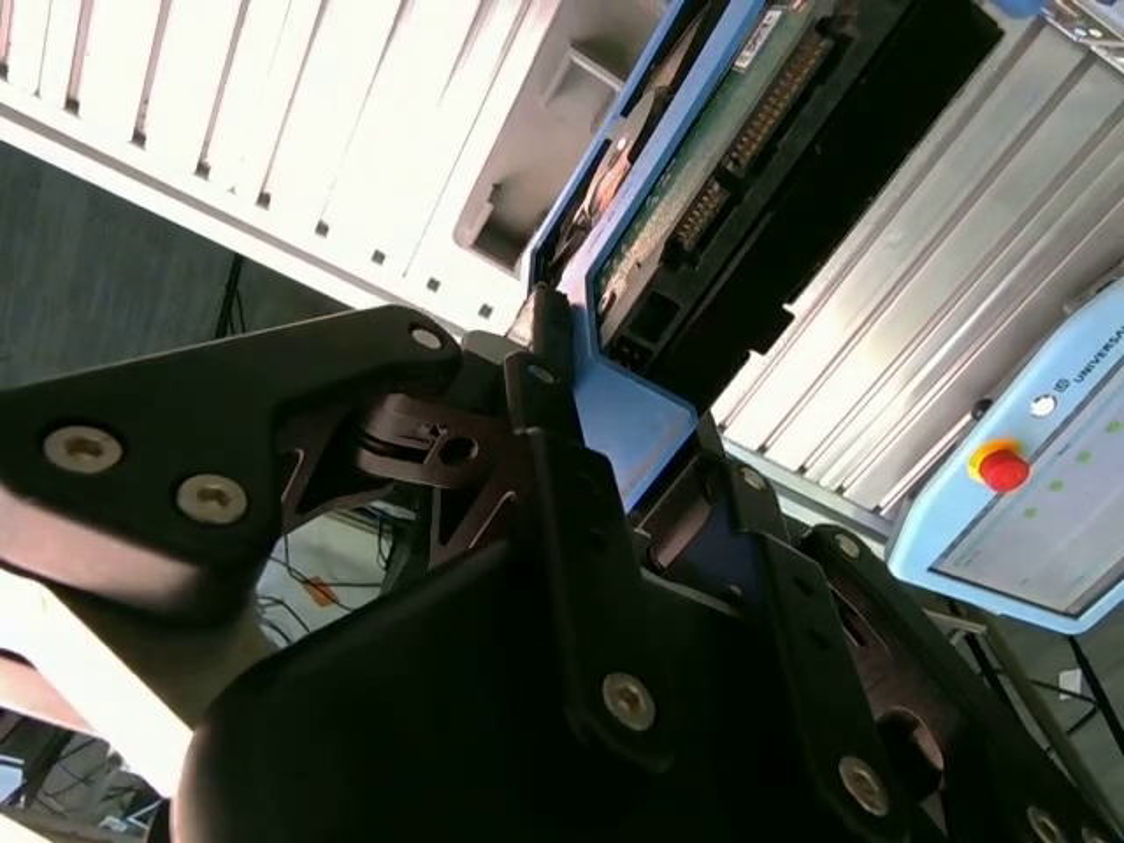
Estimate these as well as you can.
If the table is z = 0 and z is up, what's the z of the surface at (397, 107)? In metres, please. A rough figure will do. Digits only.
0.00

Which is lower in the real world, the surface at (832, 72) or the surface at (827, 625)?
surface at (832, 72)

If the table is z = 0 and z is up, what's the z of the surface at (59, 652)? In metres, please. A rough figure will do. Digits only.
0.41

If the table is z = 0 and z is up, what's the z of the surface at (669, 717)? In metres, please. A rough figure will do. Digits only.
0.41

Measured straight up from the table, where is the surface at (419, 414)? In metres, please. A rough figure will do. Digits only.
0.36

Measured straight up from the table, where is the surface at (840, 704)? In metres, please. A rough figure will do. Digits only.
0.40

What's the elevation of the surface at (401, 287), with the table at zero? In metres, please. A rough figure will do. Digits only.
0.00

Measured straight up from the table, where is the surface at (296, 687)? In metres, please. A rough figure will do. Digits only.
0.41

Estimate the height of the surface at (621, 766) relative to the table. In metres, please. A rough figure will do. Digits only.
0.41

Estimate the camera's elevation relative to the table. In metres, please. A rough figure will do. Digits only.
0.45

